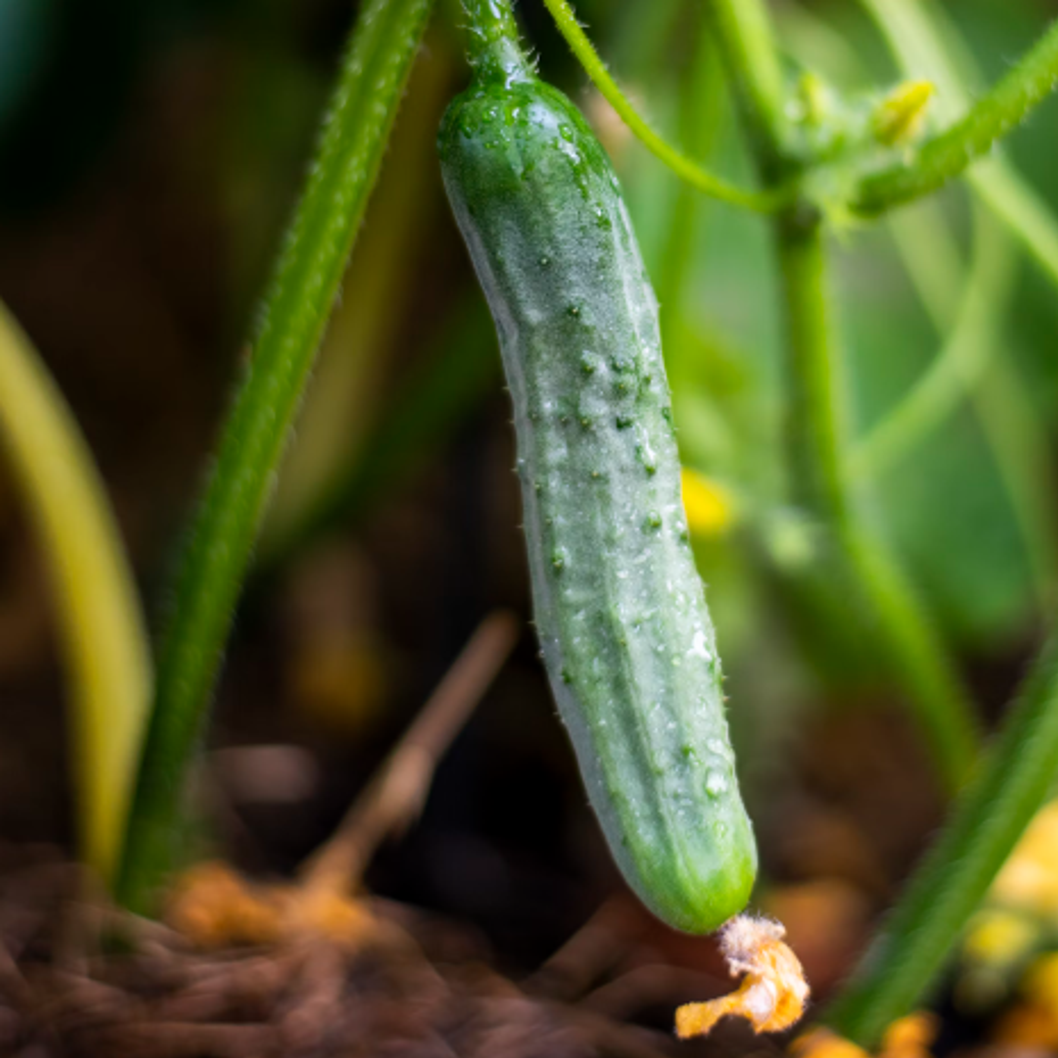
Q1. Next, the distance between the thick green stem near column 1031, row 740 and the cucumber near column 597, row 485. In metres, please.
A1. 0.096

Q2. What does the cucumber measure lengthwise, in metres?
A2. 0.105

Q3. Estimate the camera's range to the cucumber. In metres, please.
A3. 0.235

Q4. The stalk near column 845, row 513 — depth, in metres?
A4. 0.319

